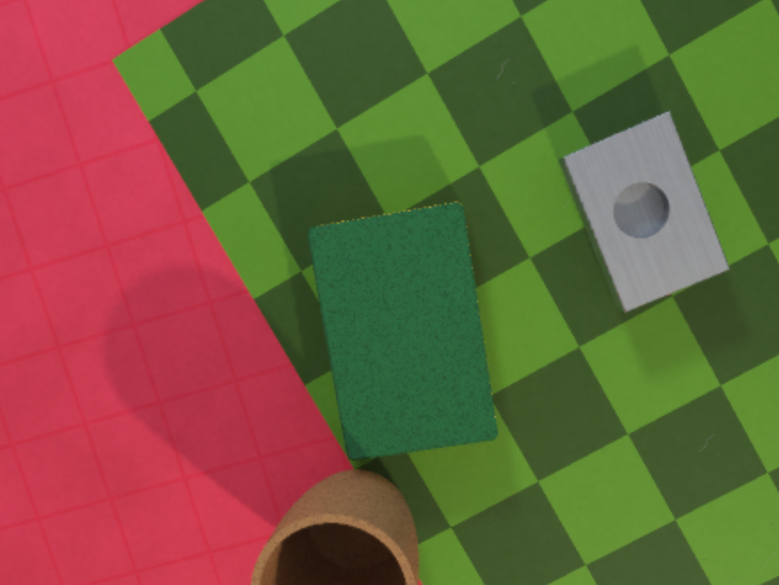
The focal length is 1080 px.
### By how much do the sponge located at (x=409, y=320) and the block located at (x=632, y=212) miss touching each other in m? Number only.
0.043

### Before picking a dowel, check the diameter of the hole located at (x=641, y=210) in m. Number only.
0.022

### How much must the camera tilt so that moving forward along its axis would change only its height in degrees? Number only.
6

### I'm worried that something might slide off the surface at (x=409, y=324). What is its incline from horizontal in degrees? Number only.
0

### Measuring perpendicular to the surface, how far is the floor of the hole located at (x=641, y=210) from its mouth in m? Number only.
0.013

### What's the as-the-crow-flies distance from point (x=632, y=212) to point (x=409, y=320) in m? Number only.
0.100

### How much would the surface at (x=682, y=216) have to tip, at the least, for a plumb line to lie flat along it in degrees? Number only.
90

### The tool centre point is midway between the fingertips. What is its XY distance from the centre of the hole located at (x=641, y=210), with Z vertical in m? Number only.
0.086

